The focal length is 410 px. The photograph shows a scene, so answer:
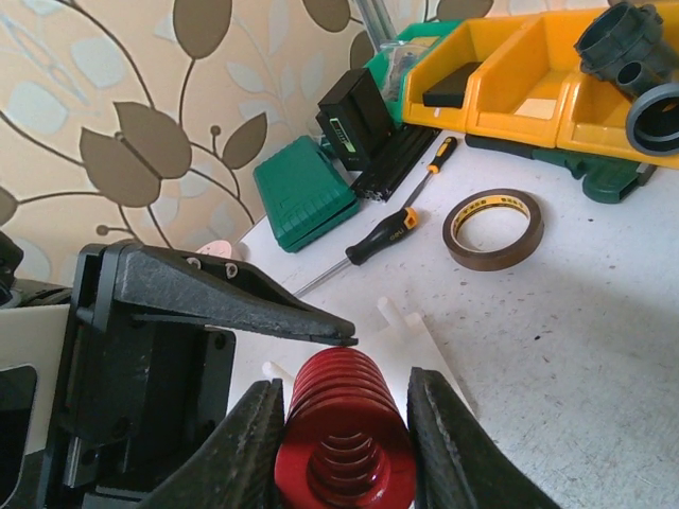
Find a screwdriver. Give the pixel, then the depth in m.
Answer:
(382,235), 0.481 m

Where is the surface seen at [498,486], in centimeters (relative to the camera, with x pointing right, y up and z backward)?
(2.0, -2.9, -5.0)

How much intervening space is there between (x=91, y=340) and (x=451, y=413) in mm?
118

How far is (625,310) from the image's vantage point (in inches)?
12.94

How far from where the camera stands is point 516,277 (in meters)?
0.39

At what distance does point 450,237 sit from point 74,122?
51.0cm

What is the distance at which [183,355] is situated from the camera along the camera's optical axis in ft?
0.53

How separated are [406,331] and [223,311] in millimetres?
294

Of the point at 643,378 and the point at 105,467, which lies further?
the point at 643,378

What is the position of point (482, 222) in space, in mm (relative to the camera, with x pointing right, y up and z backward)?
(161, 34, -455)

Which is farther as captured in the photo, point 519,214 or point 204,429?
point 519,214

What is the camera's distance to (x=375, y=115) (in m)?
0.59

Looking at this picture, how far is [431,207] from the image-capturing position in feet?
1.67

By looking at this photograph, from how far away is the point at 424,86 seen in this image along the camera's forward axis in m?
0.59

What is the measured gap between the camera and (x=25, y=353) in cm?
13.0

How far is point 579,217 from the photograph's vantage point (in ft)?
1.31

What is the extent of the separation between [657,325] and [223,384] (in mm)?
322

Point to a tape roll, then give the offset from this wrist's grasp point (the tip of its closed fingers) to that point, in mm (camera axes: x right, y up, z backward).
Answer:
(493,229), offset (168, 58, -345)

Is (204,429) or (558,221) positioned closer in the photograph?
(204,429)
